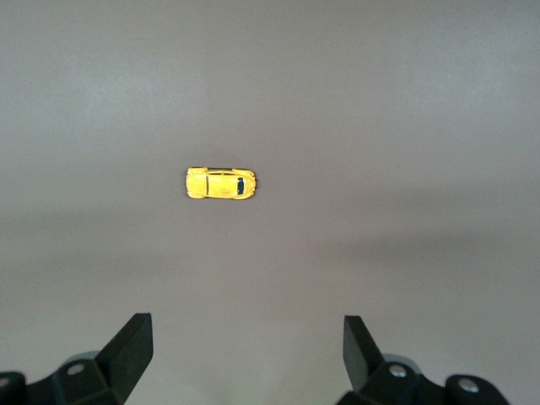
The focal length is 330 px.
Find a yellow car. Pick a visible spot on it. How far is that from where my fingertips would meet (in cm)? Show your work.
Where the fingertips would meet: pixel (250, 322), depth ~ 16.4 cm
Yellow car: pixel (205, 181), depth ~ 48.5 cm
Ahead = object depth - fingertip depth = 48.5 - 16.4 = 32.1 cm
Right of the fingertips ~ -8.8 cm
Down from the fingertips ~ -9.2 cm
Distance = sqrt(ahead**2 + right**2 + down**2) = sqrt(32.1**2 + (-8.8)**2 + (-9.2)**2) = 34.5 cm
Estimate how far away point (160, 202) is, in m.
0.528
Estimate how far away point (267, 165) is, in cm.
51.1
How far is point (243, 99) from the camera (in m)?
0.488
